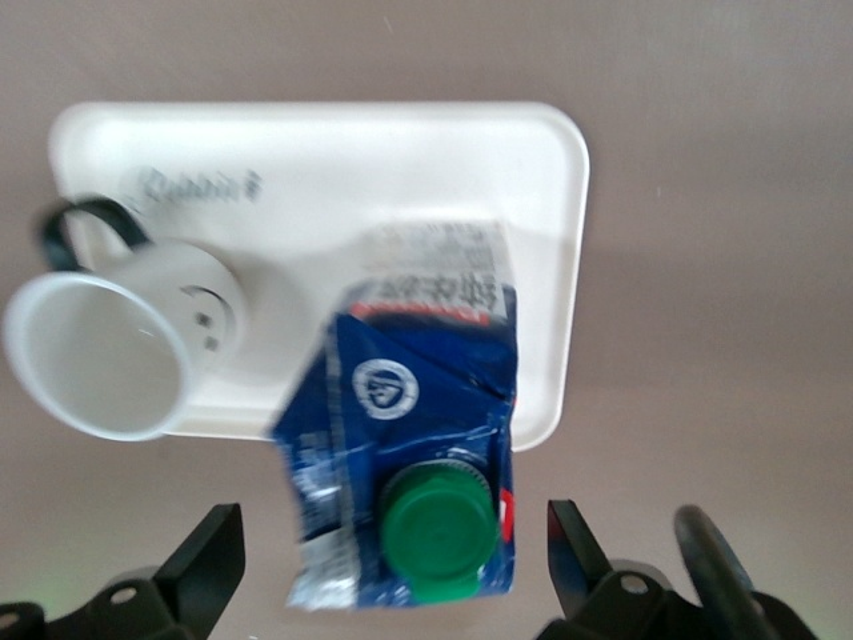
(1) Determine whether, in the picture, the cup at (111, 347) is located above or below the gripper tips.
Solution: The cup at (111, 347) appears above the gripper tips in the picture.
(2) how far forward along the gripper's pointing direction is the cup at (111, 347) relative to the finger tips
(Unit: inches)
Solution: Depth-wise, along the approach, the cup at (111, 347) lies in front of the fingers by 6 inches.
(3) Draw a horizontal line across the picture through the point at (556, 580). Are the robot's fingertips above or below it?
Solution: In the picture, the robot's fingertips are above the point at (556, 580).
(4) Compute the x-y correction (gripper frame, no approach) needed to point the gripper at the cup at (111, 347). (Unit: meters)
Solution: Aligning the claw with the cup at (111, 347) in the gripper's frame takes 0.18 meters to the left and 0.03 meters up.
